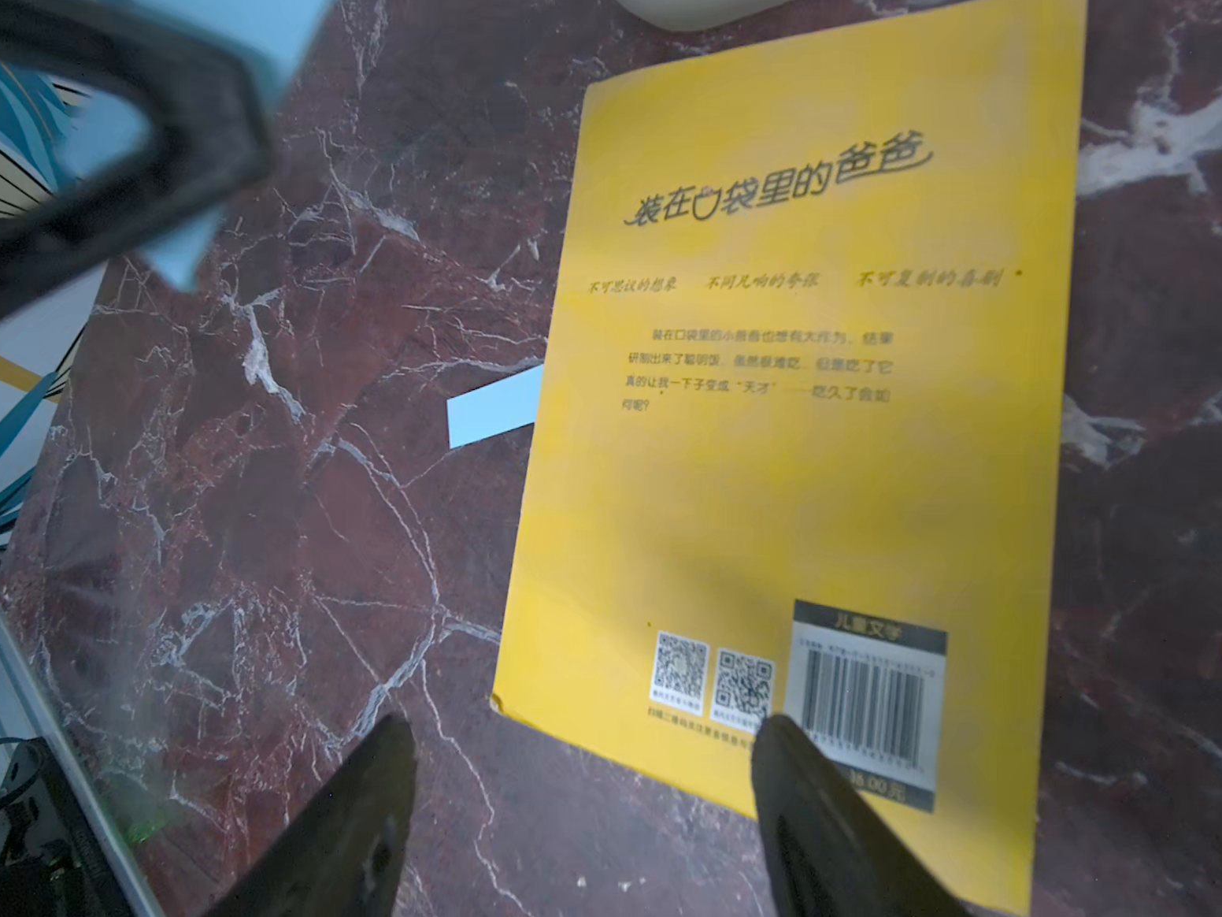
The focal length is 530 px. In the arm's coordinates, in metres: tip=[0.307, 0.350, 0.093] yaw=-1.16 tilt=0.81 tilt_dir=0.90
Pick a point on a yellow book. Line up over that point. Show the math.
Yellow book: pixel (790, 507)
Where the gripper would land: (680, 680)
Error right in the image ≈ 0.032 m
Error up in the image ≈ 0.044 m
Image right, in the arm's axes = (cos(yaw), sin(yaw)) = (cos(-1.16), sin(-1.16)) = (0.399, -0.917)
Image up, in the arm's axes = (-sin(yaw), cos(yaw)) = (0.917, 0.399)
Move = error right × image right + error up × image up = 0.032 × (0.399, -0.917) + 0.044 × (0.917, 0.399) = (0.053, -0.012) m
New position = tip + move = (0.307, 0.350) + (0.053, -0.012) = (0.360, 0.338) m
Distance to move = √(0.053² + (-0.012)²) = 0.054 m
Lined up already (within 0.02 m)? 0.054 ≥ 0.02, so no
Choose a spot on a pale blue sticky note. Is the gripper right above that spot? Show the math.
Pale blue sticky note: pixel (496, 409)
Where the gripper would land: (680, 680)
Error right in the image ≈ -0.074 m
Error up in the image ≈ 0.085 m
Image right, in the arm's axes = (cos(yaw), sin(yaw)) = (cos(-1.16), sin(-1.16)) = (0.399, -0.917)
Image up, in the arm's axes = (-sin(yaw), cos(yaw)) = (0.917, 0.399)
Move = error right × image right + error up × image up = -0.074 × (0.399, -0.917) + 0.085 × (0.917, 0.399) = (0.048, 0.102) m
New position = tip + move = (0.307, 0.350) + (0.048, 0.102) = (0.355, 0.452) m
Distance to move = √(0.048² + 0.102²) = 0.113 m
Lined up (within 0.02 m)? 0.113 ≥ 0.02, so no
